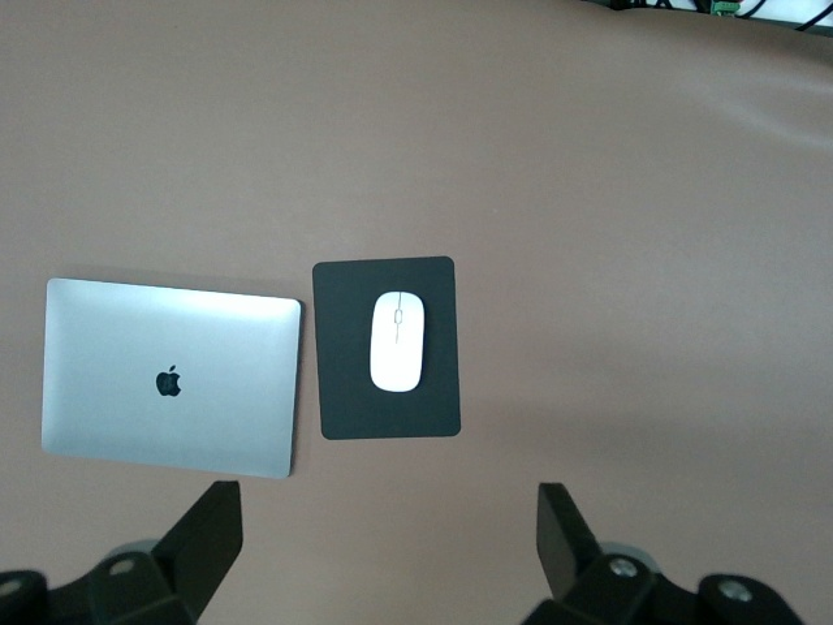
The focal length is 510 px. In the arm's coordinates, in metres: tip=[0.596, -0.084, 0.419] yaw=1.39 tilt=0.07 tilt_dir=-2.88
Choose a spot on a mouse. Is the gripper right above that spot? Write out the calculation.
Mouse: pixel (398, 341)
Spot straight below the gripper: (424, 363)
Gap right in the picture ≈ -0.027 m
Gap up in the picture ≈ 0.028 m
Picture right, in the arm's axes = (cos(yaw), sin(yaw)) = (cos(1.39), sin(1.39)) = (0.180, 0.984)
Picture up, in the arm's axes = (-sin(yaw), cos(yaw)) = (-0.984, 0.180)
Move = gap right × picture right + gap up × picture up = -0.027 × (0.180, 0.984) + 0.028 × (-0.984, 0.180) = (-0.032, -0.022) m
Goal = tip + move = (0.596, -0.084) + (-0.032, -0.022) = (0.564, -0.106) m
Length of the move = √((-0.032)² + (-0.022)²) = 0.039 m
Lined up (within 0.02 m)? 0.039 ≥ 0.02, so no
